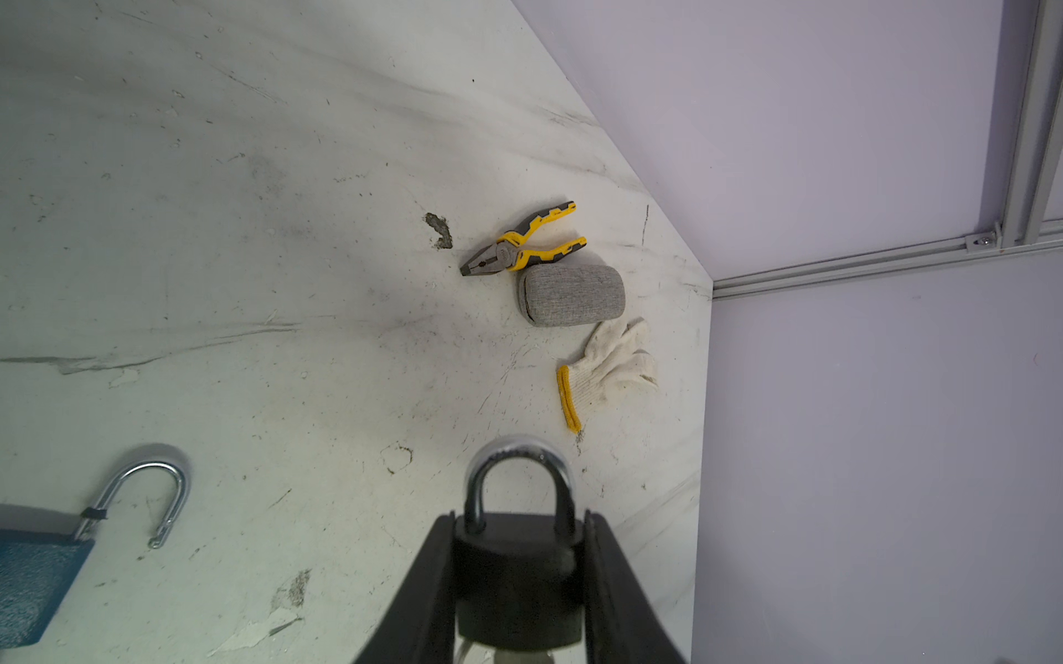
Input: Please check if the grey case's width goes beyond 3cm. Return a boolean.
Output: True
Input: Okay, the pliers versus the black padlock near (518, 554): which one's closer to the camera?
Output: black padlock
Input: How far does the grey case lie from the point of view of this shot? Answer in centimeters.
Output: 36.0
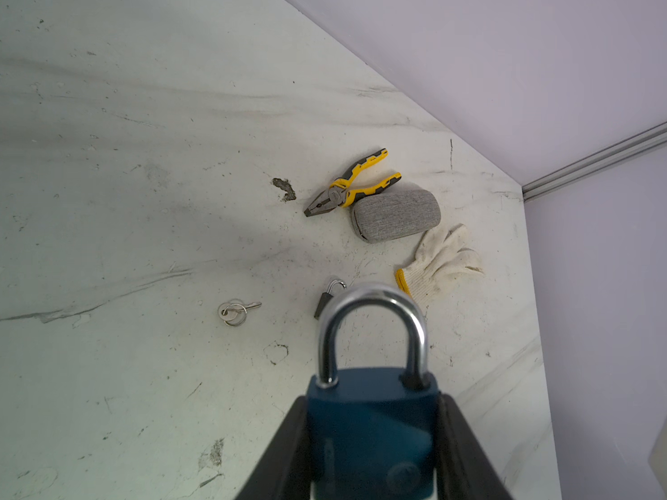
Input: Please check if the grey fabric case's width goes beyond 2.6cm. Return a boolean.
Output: True
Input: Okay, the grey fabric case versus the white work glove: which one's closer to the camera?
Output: grey fabric case
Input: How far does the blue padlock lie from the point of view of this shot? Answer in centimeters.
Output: 8.1
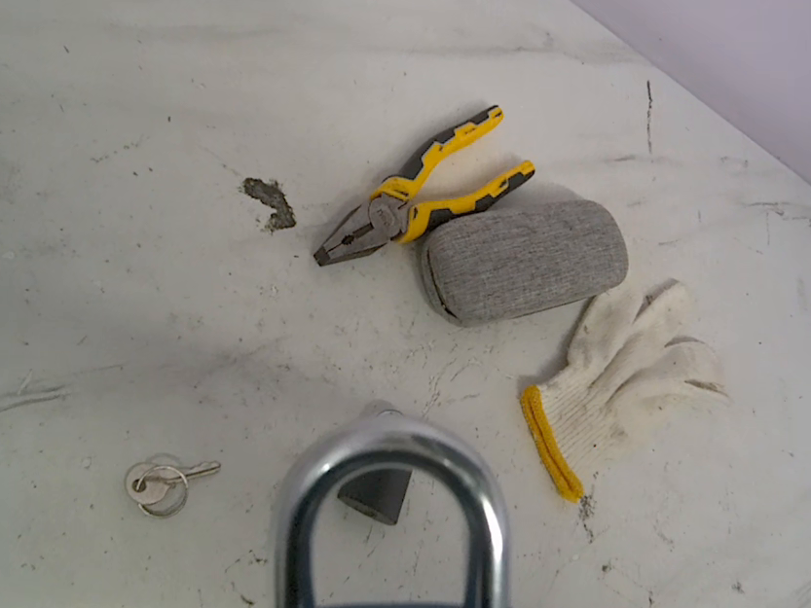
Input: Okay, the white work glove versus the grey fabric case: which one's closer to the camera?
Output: grey fabric case
